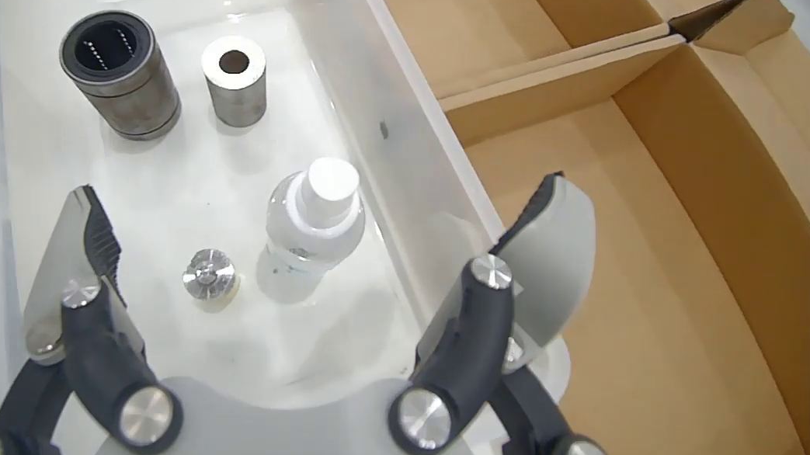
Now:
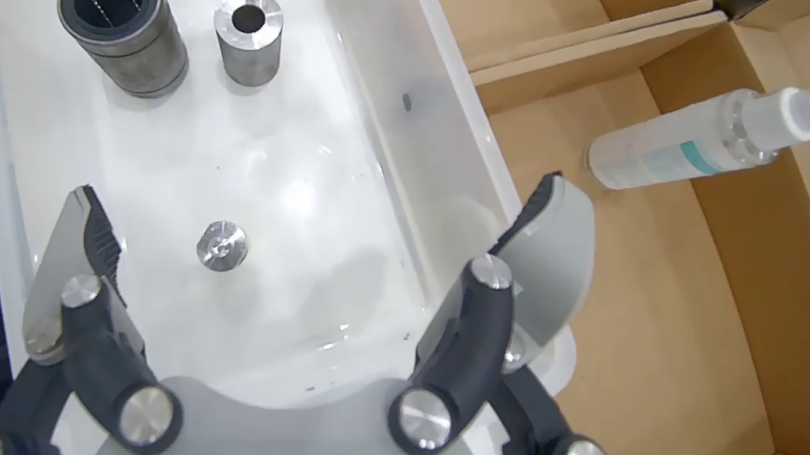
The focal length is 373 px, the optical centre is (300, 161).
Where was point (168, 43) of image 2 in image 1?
[160, 85]
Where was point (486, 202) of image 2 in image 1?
[467, 217]
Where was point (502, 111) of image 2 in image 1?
[477, 142]
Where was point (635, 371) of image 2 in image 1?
[650, 400]
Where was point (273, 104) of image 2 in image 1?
[261, 143]
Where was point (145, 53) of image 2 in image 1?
[138, 93]
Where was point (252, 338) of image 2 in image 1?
[241, 379]
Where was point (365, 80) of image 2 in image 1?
[347, 117]
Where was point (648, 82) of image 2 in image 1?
[623, 109]
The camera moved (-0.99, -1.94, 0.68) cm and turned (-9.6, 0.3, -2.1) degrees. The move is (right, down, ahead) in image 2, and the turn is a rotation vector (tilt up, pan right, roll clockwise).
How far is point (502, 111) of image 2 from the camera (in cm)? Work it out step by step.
Same point in image 1: (477, 142)
Lens distortion: small
With the camera's turn undone = (477, 142) rotated by (9.6, -0.3, 2.1) degrees = (480, 85)
Shift in y = 85 - 111 = -26 px
Pixels from centre = 85 - 161 = -76 px
Depth = (focal length * move down - pixels from centre * move ahead) / shift = (373 * (-1.94) - (-76) * 0.68) / (-26) = (-723.62 - (-51.68)) / (-26) = -671.94 / (-26) = 25.8 cm
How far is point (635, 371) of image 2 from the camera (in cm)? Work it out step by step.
Same point in image 1: (650, 400)
Lens distortion: too large to triangulate
Depth by eye: about 22.7 cm
